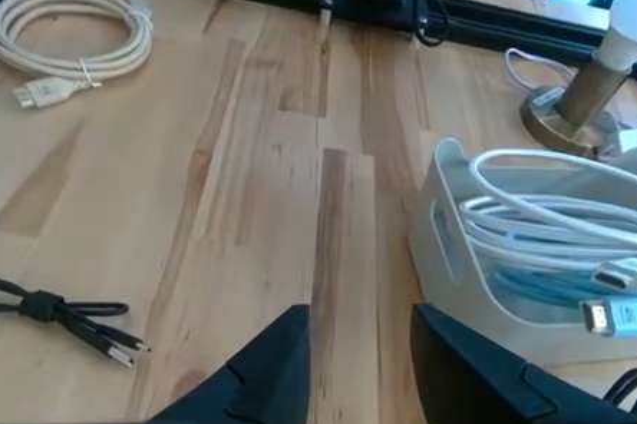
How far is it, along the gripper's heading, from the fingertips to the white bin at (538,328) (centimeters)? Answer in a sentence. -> The fingertips would come level with the white bin after a forward move of 10.4 centimetres.
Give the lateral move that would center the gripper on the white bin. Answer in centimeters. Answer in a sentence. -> I need to move sideways to line up with the white bin, and the move is 9.5 centimetres to the right.
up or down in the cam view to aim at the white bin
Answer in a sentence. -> In the gripper's camera frame, the direction toward the white bin is down.
